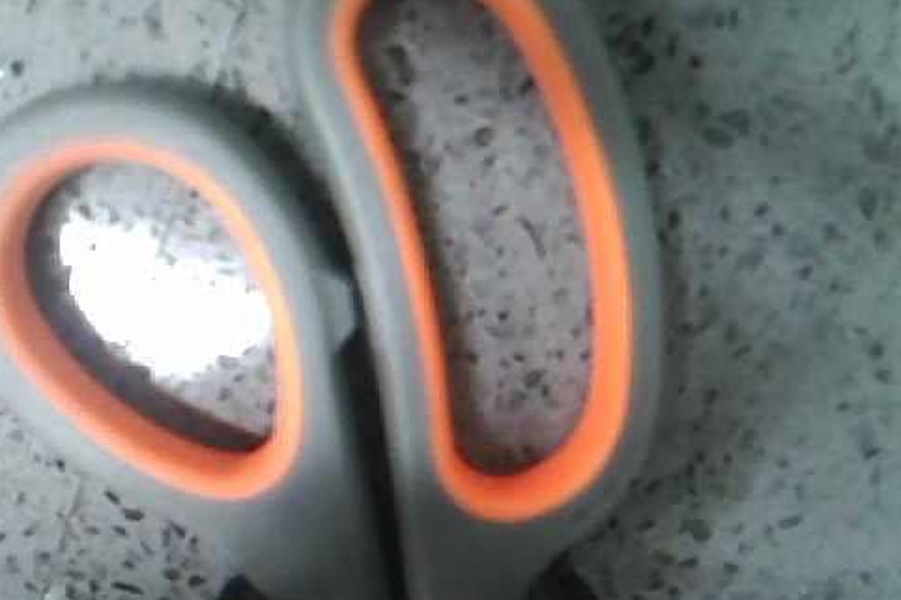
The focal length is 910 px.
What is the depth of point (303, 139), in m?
0.101
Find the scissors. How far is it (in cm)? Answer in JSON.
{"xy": [391, 563], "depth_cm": 11.3}
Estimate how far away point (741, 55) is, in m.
0.097
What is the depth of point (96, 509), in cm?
11.1
